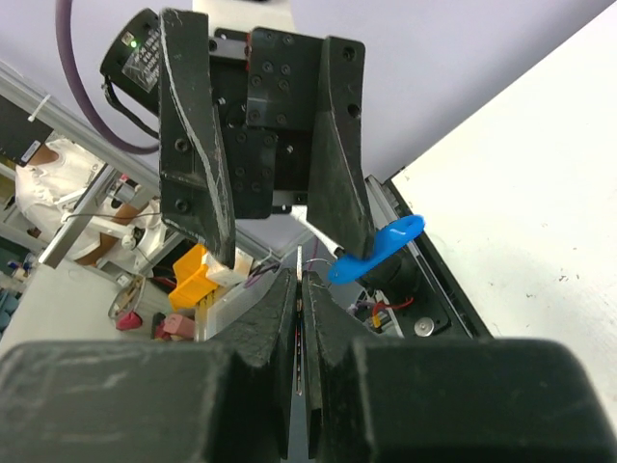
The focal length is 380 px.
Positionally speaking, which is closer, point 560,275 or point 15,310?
point 560,275

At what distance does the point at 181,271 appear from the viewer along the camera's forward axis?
1.03 metres

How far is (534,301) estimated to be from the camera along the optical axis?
468 mm

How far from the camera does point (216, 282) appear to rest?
949 millimetres

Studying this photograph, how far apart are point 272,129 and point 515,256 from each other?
440 millimetres

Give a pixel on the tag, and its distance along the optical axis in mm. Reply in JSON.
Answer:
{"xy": [376, 249], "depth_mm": 165}

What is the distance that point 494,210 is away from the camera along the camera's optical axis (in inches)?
22.57

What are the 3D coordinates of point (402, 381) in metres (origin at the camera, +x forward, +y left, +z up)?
(0.032, -0.008, -0.013)

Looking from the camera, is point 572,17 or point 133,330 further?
point 133,330

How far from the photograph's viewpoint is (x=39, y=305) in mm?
2195

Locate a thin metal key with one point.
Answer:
(299, 263)

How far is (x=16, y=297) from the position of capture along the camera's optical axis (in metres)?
2.19

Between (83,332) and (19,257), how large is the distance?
2.341 feet

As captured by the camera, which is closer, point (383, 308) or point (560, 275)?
point (560, 275)

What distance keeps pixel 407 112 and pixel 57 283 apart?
97.41 inches

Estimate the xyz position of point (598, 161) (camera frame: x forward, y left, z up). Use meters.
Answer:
(0.505, -0.393, 0.092)

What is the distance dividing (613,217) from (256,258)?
25.28 inches

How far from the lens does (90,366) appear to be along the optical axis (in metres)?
0.03

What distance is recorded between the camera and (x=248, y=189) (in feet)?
0.69
